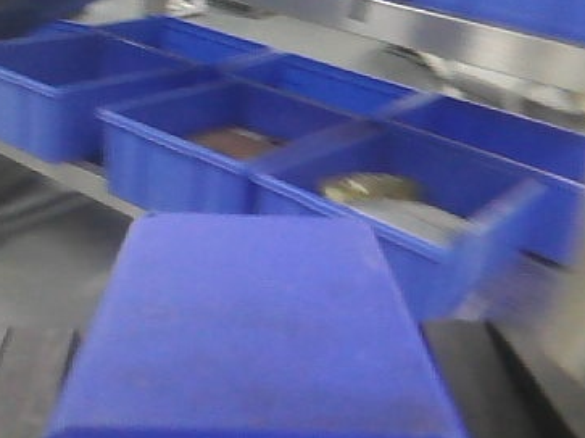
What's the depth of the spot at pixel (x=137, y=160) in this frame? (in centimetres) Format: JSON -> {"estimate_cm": 151.3}
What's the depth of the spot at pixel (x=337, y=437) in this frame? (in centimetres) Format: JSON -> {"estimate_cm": 7.8}
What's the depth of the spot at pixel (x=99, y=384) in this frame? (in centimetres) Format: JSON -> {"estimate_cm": 8.3}
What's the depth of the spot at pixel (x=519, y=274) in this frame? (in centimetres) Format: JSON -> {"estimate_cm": 149.9}
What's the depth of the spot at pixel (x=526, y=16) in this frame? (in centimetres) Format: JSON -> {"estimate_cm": 115.5}
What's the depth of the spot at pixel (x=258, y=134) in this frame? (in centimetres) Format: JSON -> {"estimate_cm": 181.3}
